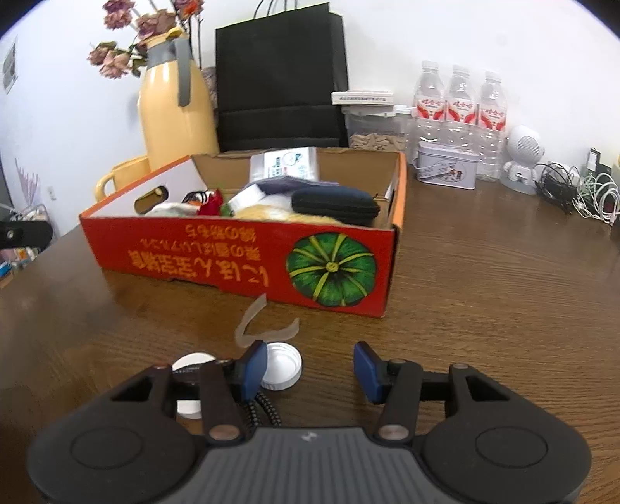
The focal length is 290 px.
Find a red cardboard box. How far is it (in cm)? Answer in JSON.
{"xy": [339, 268], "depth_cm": 17.7}
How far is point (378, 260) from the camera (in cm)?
16.6
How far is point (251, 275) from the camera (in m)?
0.20
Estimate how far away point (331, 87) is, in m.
0.41
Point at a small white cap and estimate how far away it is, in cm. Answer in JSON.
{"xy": [283, 373], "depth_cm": 15.0}
